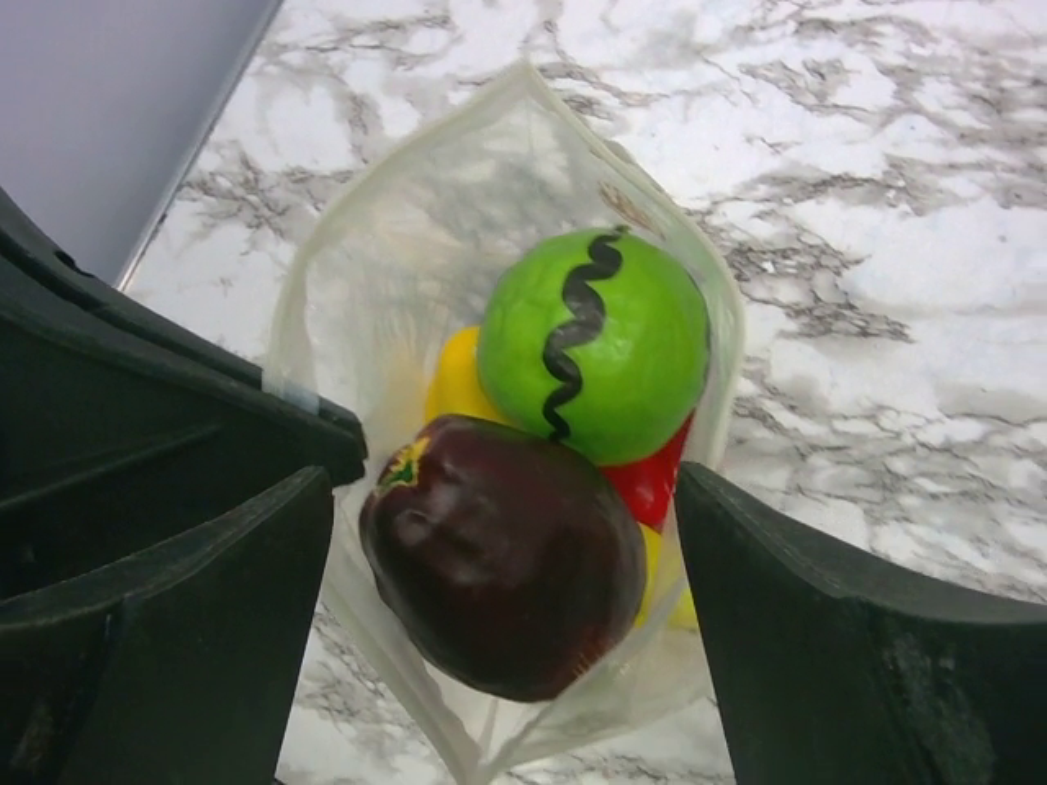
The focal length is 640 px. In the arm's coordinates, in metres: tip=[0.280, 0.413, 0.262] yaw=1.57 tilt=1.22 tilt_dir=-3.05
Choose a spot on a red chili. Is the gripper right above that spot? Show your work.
Red chili: pixel (645, 483)
Spot straight below the gripper: (516, 491)
Error right in the picture: about 0.028 m
Error up in the picture: about 0.013 m
Picture right, in the arm's axes = (cos(yaw), sin(yaw)) = (cos(1.57), sin(1.57)) = (0.001, 1.000)
Picture up, in the arm's axes = (-sin(yaw), cos(yaw)) = (-1.000, 0.001)
Move = error right * picture right + error up * picture up = 0.028 * (0.001, 1.000) + 0.013 * (-1.000, 0.001) = (-0.013, 0.028) m
Target = tip + move = (0.280, 0.413) + (-0.013, 0.028) = (0.267, 0.441) m
Length of the move = sqrt((-0.013)^2 + 0.028^2) = 0.031 m
Lined up (within 0.02 m)? 0.031 >= 0.02, so no
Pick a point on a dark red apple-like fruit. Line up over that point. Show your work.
Dark red apple-like fruit: pixel (503, 548)
Spot straight below the gripper: (516, 491)
Error right in the picture: about -0.003 m
Error up in the picture: about -0.014 m
Picture right, in the arm's axes = (cos(yaw), sin(yaw)) = (cos(1.57), sin(1.57)) = (0.001, 1.000)
Picture up, in the arm's axes = (-sin(yaw), cos(yaw)) = (-1.000, 0.001)
Move = error right * picture right + error up * picture up = -0.003 * (0.001, 1.000) + (-0.014) * (-1.000, 0.001) = (0.014, -0.003) m
Target = tip + move = (0.280, 0.413) + (0.014, -0.003) = (0.294, 0.410) m
Length of the move = sqrt(0.014^2 + (-0.003)^2) = 0.014 m
Lined up before the move (within 0.02 m)? 0.014 < 0.02, so yes
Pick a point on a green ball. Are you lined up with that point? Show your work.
Green ball: pixel (594, 331)
Spot straight below the gripper: (516, 491)
Error right in the picture: about 0.019 m
Error up in the picture: about 0.049 m
Picture right, in the arm's axes = (cos(yaw), sin(yaw)) = (cos(1.57), sin(1.57)) = (0.001, 1.000)
Picture up, in the arm's axes = (-sin(yaw), cos(yaw)) = (-1.000, 0.001)
Move = error right * picture right + error up * picture up = 0.019 * (0.001, 1.000) + 0.049 * (-1.000, 0.001) = (-0.049, 0.019) m
Target = tip + move = (0.280, 0.413) + (-0.049, 0.019) = (0.231, 0.432) m
Length of the move = sqrt((-0.049)^2 + 0.019^2) = 0.053 m
Lined up (within 0.02 m)? 0.053 >= 0.02, so no
